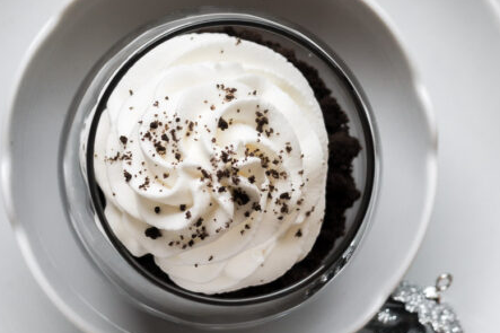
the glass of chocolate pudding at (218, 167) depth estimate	0.407 m.
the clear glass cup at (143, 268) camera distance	0.432 m.
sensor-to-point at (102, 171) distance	0.425 m.
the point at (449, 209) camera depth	0.454 m.
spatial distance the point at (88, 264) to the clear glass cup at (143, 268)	0.025 m.
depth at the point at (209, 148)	0.407 m.
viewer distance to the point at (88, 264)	0.449 m.
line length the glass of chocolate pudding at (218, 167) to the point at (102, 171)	0.039 m.
